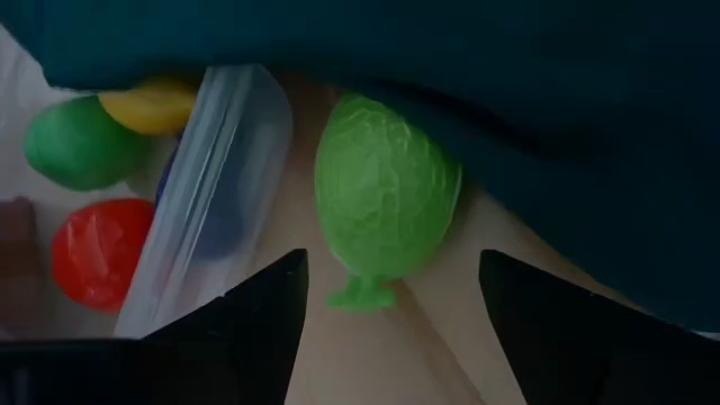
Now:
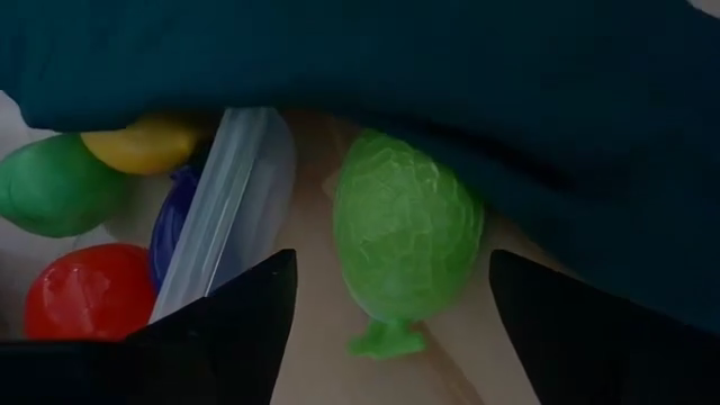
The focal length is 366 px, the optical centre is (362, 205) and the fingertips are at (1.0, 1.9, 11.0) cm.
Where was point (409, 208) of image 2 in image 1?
[378, 167]
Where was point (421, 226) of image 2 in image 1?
[389, 184]
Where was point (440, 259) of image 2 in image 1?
[408, 217]
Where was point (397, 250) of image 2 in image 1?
[366, 207]
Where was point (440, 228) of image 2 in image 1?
[408, 187]
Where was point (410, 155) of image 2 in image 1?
[383, 116]
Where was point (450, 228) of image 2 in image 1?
[419, 187]
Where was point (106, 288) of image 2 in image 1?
[119, 237]
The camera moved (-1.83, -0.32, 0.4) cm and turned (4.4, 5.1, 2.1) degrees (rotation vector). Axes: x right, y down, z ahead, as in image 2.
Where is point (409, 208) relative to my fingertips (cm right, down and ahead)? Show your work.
In image 1: (378, 167)
Lens distortion: small
With the camera's turn undone = (378, 167) rotated by (-4.4, -5.1, -2.1) degrees = (345, 195)
Disparity in x = 345 - 409 = -64 px
Pixels from centre = 345 - 362 = -17 px
Depth = (focal length · move right - pixels from centre · move ahead) / disparity = (366 · (-1.83) - (-17) · 0.4) / (-64) = (-669.78 - (-6.8)) / (-64) = -662.98 / (-64) = 10.4 cm
Right of the camera = (x - centre x) · depth / focal length = (409 - 362) · 10.4 / 366 = 1.3 cm
Down from the camera = (y - centre y) · depth / focal length = (208 - 205) · 10.4 / 366 = 0.1 cm
From the fingertips = (right, down, depth) - fingertips = (1.3, 0.1, 10.4) - (1.0, 1.9, 11.0) = (0.3, -1.8, -0.6) cm
Between the fingers? no
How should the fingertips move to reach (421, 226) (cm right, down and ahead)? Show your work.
In image 1: (389, 184)
Lens distortion: small
With the camera's turn undone = (389, 184) rotated by (-4.4, -5.1, -2.1) degrees = (356, 212)
Disparity in x = 356 - 421 = -65 px
Pixels from centre = 356 - 362 = -6 px
Depth = (focal length · move right - pixels from centre · move ahead) / disparity = (366 · (-1.83) - (-6) · 0.4) / (-65) = (-669.78 - (-2.4)) / (-65) = -667.38 / (-65) = 10.3 cm
Right of the camera = (x - centre x) · depth / focal length = (421 - 362) · 10.3 / 366 = 1.7 cm
Down from the camera = (y - centre y) · depth / focal length = (226 - 205) · 10.3 / 366 = 0.6 cm
From the fingertips = (right, down, depth) - fingertips = (1.7, 0.6, 10.3) - (1.0, 1.9, 11.0) = (0.7, -1.3, -0.7) cm
Between the fingers? maybe
